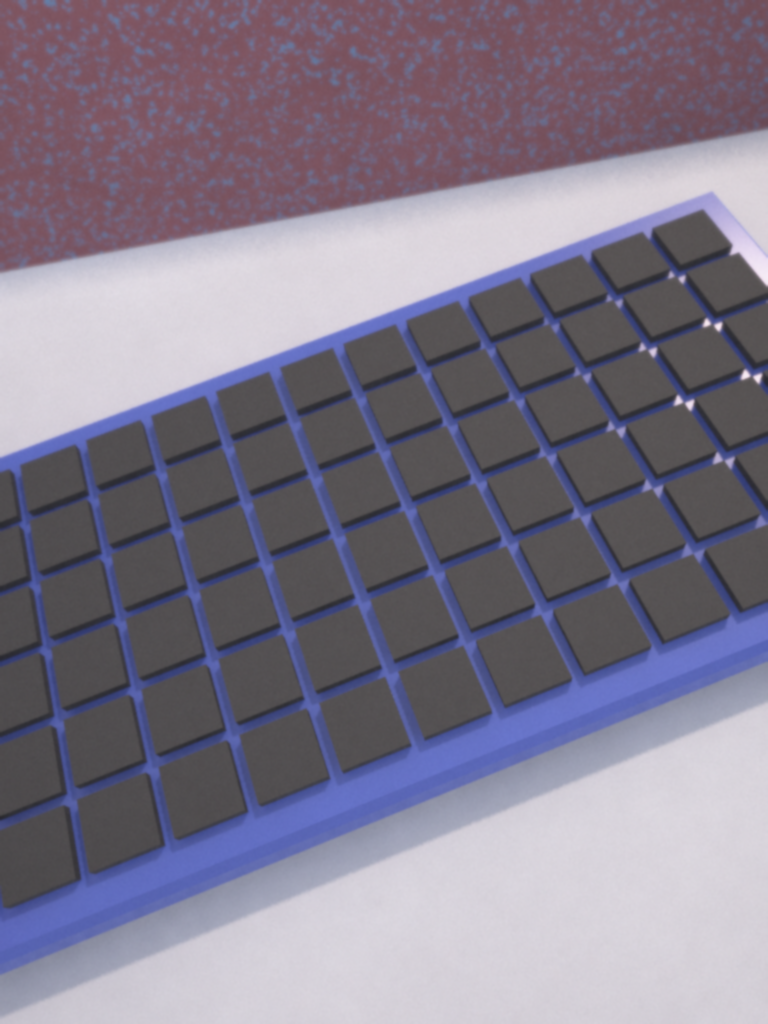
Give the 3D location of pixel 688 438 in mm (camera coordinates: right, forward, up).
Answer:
(75, 211, 18)

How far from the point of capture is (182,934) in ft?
0.618

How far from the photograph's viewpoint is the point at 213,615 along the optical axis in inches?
8.09

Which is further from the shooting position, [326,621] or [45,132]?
[45,132]

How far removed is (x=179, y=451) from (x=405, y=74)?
0.241m

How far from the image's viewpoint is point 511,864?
7.33 inches

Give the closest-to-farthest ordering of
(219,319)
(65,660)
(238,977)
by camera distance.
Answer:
(238,977) < (65,660) < (219,319)

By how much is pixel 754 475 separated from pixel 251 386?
132mm

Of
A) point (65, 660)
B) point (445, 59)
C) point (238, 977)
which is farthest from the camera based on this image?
point (445, 59)

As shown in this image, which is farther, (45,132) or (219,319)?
(45,132)

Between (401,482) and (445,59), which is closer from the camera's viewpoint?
(401,482)

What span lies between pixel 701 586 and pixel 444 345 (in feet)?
0.306

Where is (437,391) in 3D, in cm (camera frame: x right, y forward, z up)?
(1.4, 23.2, 3.3)

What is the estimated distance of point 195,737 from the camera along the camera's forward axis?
0.192 m

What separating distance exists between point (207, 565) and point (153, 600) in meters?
0.016

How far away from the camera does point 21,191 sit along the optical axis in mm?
409

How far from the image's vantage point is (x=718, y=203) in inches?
9.87

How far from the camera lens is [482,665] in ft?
0.636

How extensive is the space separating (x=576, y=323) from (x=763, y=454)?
0.060m

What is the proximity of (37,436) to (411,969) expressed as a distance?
0.597 ft

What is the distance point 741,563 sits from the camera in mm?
194

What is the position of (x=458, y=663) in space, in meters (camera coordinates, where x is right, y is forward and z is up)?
(0.017, 0.192, -0.034)

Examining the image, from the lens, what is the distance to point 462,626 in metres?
0.199
